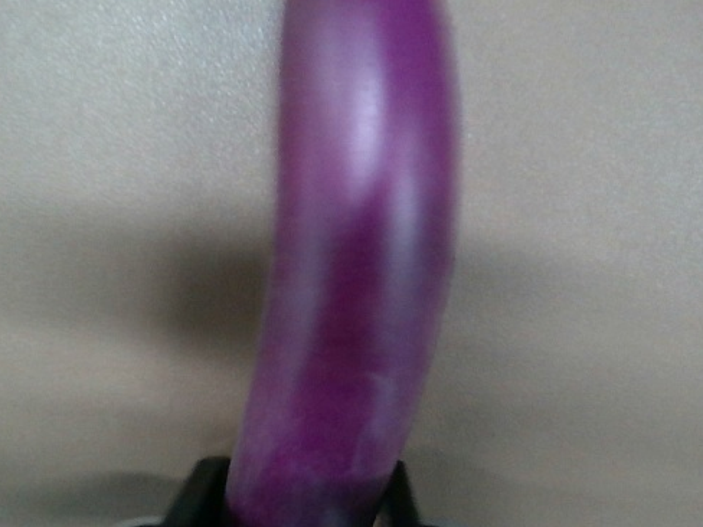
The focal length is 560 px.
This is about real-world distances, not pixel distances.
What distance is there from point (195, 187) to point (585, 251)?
10.9cm

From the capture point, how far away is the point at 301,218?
0.111m

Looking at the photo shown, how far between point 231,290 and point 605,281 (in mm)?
107

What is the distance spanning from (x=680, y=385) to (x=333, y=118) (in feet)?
0.473

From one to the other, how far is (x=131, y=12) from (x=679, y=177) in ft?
0.492

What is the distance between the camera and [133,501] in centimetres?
15.2

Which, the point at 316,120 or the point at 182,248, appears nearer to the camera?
the point at 316,120

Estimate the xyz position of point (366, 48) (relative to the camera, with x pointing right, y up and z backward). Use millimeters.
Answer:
(3, 39, -103)

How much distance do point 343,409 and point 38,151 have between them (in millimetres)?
94

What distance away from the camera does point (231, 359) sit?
149 mm

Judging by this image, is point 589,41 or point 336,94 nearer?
point 336,94

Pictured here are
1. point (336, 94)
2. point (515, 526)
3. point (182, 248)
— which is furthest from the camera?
point (515, 526)

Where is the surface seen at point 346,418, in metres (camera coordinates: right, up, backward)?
(-0.001, -0.032, -0.115)

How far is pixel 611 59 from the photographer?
0.149 meters

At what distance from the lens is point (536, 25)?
0.473 ft

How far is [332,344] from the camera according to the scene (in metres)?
0.111

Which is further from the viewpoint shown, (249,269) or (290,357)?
(249,269)

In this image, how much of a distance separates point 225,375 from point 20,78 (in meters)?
0.087

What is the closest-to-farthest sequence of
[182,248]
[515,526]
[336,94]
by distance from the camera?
[336,94], [182,248], [515,526]

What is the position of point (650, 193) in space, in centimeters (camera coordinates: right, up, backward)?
(8.4, 2.0, -15.9)

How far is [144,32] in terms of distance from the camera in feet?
0.426

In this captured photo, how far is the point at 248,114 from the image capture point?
138 mm

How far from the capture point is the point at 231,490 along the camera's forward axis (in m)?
0.129
